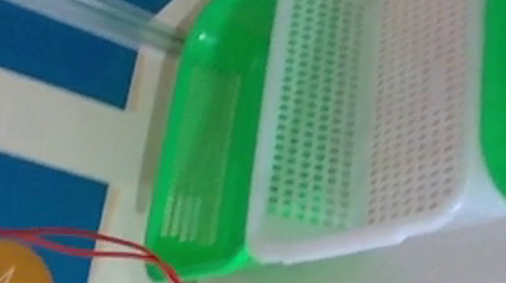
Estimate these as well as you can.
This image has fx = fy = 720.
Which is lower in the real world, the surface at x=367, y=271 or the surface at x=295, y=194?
It's the surface at x=367, y=271.
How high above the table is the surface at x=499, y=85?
It's 9.6 centimetres up.
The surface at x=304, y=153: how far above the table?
It's 6.7 centimetres up.
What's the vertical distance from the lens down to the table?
It's 42.3 centimetres up.
